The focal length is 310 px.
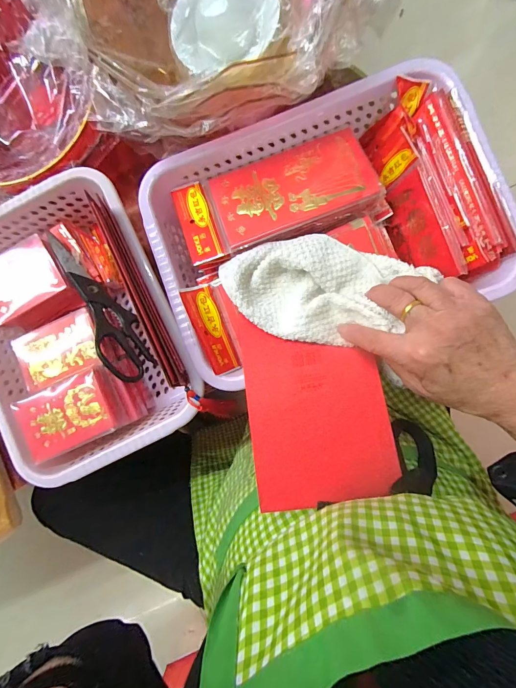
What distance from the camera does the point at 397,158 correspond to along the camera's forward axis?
0.318 m

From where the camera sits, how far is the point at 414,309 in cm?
23.4

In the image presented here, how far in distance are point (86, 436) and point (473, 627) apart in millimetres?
335

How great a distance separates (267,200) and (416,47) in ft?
4.375

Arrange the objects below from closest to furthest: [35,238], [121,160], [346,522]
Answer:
1. [346,522]
2. [35,238]
3. [121,160]

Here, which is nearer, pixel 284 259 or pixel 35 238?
pixel 284 259

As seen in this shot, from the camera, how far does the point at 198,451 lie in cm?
60.1

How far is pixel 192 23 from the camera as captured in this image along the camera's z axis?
332 millimetres

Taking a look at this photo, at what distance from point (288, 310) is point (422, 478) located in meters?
0.198

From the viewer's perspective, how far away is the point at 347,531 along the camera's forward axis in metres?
0.202

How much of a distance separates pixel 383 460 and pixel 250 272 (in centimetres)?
21.4

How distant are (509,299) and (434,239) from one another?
999mm

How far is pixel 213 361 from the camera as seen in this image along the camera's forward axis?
0.310 meters

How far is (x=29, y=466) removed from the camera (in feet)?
1.086

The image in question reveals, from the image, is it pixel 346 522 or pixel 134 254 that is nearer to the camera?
pixel 346 522

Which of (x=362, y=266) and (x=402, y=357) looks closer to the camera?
(x=402, y=357)

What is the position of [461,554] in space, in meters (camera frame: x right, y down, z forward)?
(0.120, 0.123, 0.183)

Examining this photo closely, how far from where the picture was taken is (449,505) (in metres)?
0.219

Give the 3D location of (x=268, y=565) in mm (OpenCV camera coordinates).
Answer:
(7, 154, 218)

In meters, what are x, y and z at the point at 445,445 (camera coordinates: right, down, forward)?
(0.233, 0.125, 0.383)

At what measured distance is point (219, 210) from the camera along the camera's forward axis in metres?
0.330

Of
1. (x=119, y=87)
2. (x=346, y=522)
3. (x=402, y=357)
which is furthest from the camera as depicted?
(x=119, y=87)

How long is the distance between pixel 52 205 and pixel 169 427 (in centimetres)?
29.1
